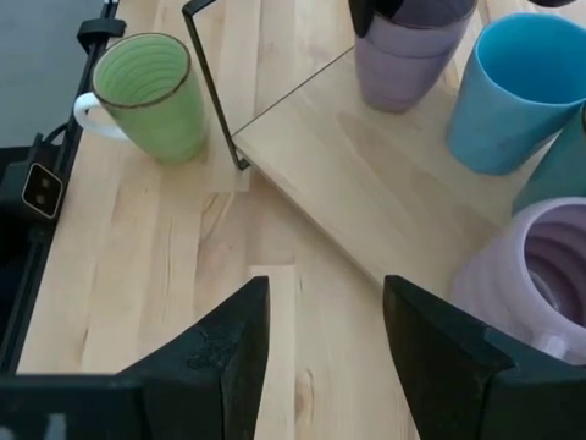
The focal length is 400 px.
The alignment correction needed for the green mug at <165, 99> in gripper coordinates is 11.8 centimeters to the left and 3.6 centimeters up.
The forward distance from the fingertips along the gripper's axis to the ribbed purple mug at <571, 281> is 13.5 centimeters.
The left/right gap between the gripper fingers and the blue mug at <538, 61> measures 18.5 centimeters to the right.
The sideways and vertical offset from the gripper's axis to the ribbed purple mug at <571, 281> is 17.5 centimeters to the right and 7.3 centimeters down.
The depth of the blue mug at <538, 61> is 31.3 centimeters.
